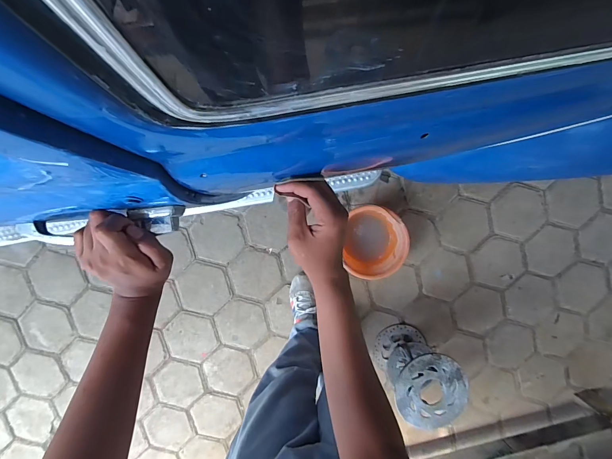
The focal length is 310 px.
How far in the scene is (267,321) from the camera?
121.5cm

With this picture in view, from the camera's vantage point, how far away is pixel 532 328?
1.227m

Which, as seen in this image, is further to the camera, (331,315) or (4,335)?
(4,335)

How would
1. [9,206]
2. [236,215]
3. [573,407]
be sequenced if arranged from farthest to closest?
[573,407], [236,215], [9,206]

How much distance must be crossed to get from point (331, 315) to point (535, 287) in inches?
46.66

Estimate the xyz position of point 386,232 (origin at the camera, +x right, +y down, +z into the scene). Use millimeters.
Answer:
(285, 11, 1111)

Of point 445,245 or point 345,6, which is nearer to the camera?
point 445,245

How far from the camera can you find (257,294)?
1193mm

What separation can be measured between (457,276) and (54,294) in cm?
153.6

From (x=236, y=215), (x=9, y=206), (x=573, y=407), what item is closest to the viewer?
(x=9, y=206)

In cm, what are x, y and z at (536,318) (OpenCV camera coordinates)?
(89.5, 34.6, 122.0)

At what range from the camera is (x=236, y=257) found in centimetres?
117.2

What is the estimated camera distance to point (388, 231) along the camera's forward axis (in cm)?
110.9

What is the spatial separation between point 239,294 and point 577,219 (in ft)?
4.293

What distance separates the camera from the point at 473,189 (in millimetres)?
1153

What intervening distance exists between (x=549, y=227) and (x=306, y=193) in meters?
1.213

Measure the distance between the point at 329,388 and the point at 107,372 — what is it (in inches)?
9.93

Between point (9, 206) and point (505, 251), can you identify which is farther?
point (505, 251)

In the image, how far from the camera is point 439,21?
1311 mm

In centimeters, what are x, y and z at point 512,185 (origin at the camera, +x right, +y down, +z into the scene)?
(74.8, -16.1, 114.1)

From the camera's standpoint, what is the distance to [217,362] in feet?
4.047

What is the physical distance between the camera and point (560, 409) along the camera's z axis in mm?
1273

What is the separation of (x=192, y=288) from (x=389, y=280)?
2.478 feet
